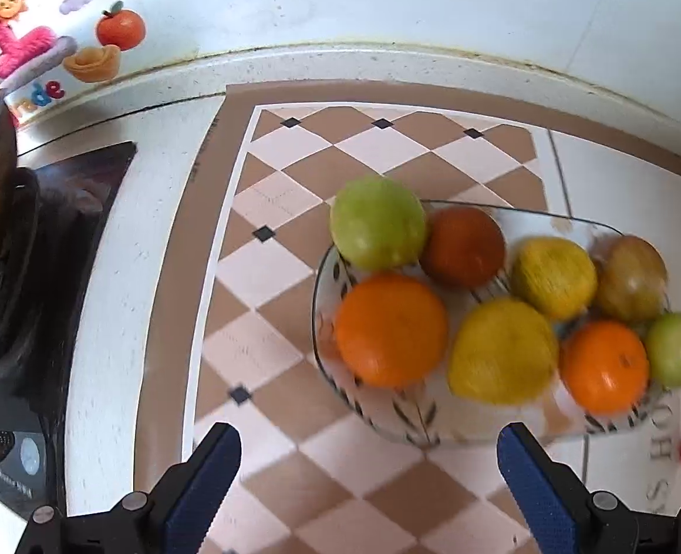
Relative to the camera, pixel [435, 343] sits at a depth of 183mm.
From the camera's viewpoint, the farther of pixel [241, 118] and pixel [467, 319] is pixel [241, 118].
The scene depth at pixel [192, 94] is 344mm.
When pixel [306, 429] and pixel [95, 148] are compared by camera distance, the farther is pixel [95, 148].
Pixel [252, 204] lies at roughly 285mm from the camera.
The distance from pixel [95, 148] to pixel [192, 94] is 137mm.
